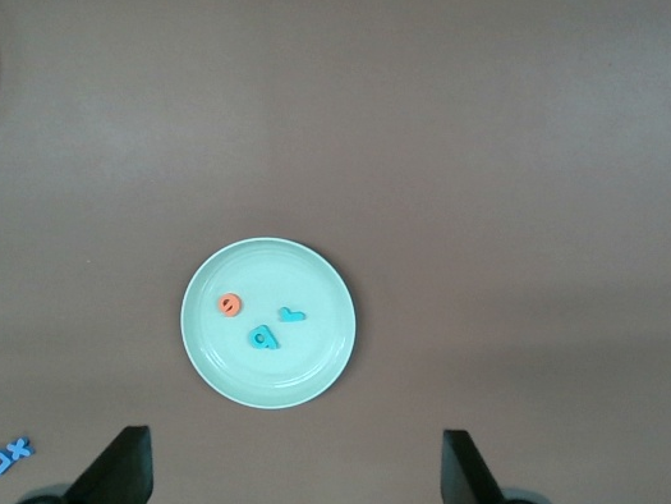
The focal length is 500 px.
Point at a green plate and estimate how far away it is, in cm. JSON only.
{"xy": [275, 274], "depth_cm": 57.0}
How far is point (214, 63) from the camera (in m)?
0.550
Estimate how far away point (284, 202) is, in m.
0.567
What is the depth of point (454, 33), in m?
0.536
